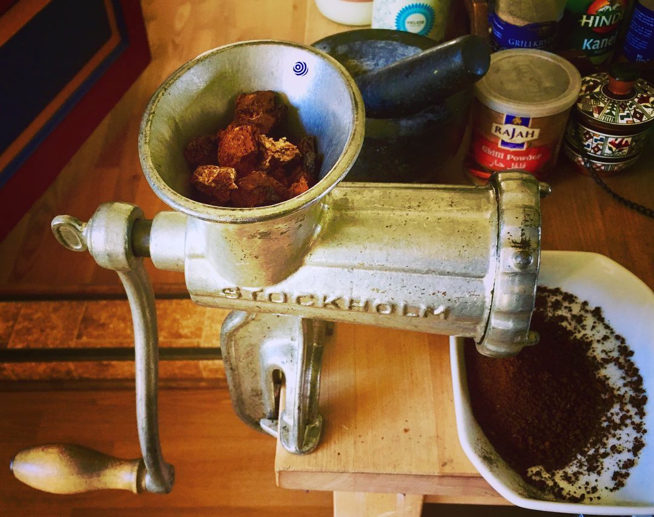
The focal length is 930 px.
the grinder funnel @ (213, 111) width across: 4.0 in
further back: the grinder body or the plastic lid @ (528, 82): the plastic lid
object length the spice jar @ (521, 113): 3.6 in
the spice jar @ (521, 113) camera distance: 22.3 in
